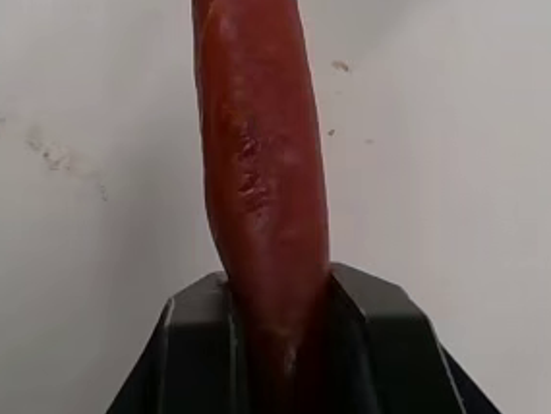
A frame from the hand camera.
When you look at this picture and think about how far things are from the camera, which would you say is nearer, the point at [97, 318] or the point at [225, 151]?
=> point at [225, 151]
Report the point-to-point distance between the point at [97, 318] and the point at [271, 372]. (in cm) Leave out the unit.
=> 8.7
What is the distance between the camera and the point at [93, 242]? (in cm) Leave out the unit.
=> 16.8
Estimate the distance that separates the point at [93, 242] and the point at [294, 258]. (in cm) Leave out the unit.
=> 9.3
